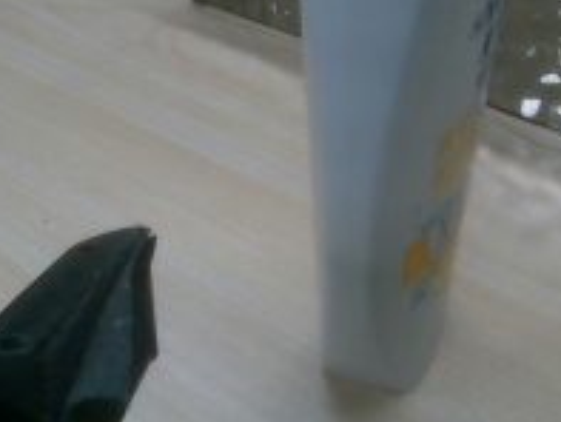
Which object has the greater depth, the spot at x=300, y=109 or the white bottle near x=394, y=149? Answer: spot at x=300, y=109
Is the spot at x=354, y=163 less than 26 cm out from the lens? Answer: yep
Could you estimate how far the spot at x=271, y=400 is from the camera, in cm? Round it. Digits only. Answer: 18
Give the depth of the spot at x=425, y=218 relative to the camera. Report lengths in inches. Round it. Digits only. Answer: 5
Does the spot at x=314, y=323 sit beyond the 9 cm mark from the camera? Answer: yep
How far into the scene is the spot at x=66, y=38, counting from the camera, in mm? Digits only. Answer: 338
